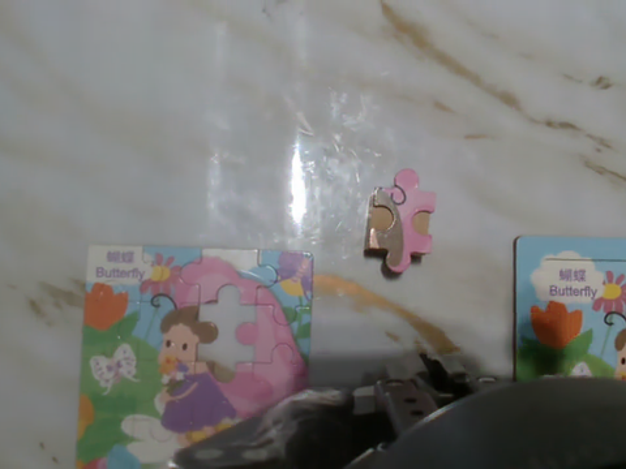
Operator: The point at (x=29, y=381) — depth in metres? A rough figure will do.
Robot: 0.31
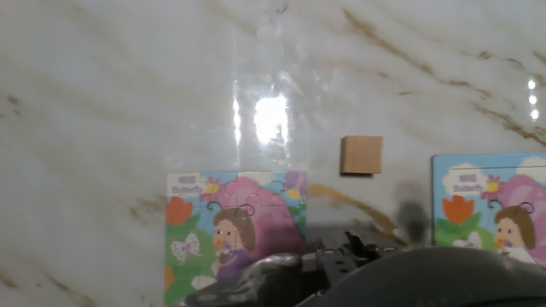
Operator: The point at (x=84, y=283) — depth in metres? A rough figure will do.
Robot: 0.33
